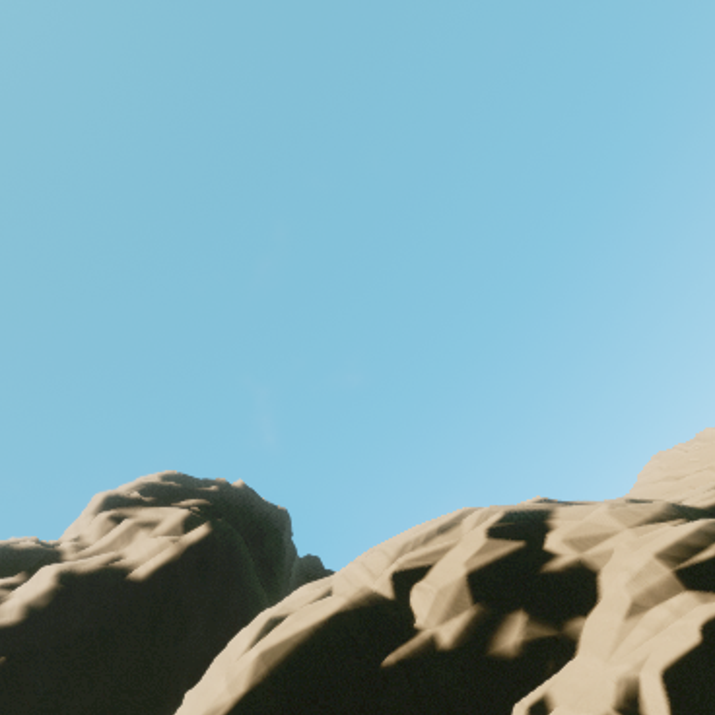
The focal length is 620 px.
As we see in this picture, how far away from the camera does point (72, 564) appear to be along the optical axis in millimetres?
30598

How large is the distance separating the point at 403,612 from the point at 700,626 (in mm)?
6245

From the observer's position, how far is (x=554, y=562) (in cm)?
1349

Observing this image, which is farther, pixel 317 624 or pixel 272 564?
pixel 272 564

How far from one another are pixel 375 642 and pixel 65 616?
20.9 m

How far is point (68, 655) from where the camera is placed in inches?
995

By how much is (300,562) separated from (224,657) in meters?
46.8

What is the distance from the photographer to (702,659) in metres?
9.81

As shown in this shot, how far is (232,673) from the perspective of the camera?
11943mm

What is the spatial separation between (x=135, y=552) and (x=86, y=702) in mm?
8633

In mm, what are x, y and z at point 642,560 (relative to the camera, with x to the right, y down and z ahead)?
(5501, 4026, 11747)

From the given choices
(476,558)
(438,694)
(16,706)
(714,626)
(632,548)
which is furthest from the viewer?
(16,706)

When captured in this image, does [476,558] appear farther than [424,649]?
Yes

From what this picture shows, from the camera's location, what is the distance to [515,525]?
1485 cm

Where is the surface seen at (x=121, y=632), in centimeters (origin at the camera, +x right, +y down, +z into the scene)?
(-1064, 1254, 2667)

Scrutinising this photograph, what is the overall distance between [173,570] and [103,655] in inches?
209

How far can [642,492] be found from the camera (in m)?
30.8

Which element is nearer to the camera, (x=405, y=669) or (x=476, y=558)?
(x=405, y=669)

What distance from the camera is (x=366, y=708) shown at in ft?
36.8

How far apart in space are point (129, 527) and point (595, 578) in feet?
93.8

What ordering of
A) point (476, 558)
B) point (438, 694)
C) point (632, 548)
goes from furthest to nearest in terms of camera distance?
point (476, 558) → point (632, 548) → point (438, 694)

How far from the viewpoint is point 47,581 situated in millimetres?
28237

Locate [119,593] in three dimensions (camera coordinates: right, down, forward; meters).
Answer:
(-11.45, 11.52, 28.64)
